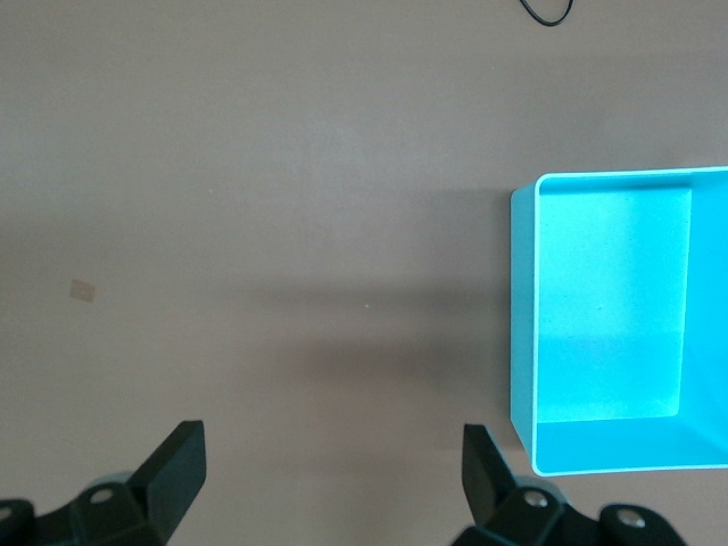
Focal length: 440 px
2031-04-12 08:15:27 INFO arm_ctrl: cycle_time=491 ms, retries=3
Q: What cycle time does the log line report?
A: 491 ms
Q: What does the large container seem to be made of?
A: It seems to be made of plastic.
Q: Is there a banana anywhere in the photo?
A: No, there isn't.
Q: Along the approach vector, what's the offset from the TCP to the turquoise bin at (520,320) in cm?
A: 34 centimeters
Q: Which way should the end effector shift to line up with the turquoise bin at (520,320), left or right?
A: Right
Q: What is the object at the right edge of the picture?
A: It is an open, empty bright blue bin.
